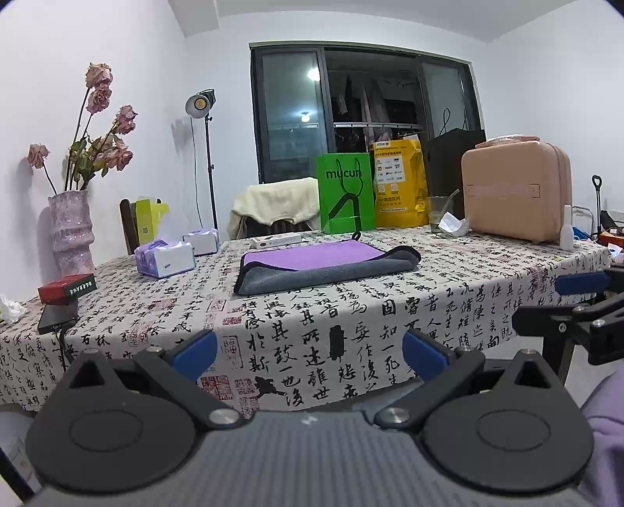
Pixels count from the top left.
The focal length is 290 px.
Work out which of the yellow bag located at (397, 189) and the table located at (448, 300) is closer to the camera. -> The table
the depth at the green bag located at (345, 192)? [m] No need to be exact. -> 0.95 metres
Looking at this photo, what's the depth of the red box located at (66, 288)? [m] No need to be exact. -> 0.42 metres
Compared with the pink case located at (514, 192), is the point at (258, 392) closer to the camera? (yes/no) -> Yes
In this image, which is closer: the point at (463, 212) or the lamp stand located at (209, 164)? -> The point at (463, 212)
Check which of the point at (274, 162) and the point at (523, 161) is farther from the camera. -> The point at (274, 162)
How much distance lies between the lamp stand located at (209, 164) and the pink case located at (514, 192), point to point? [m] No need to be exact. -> 1.94 metres
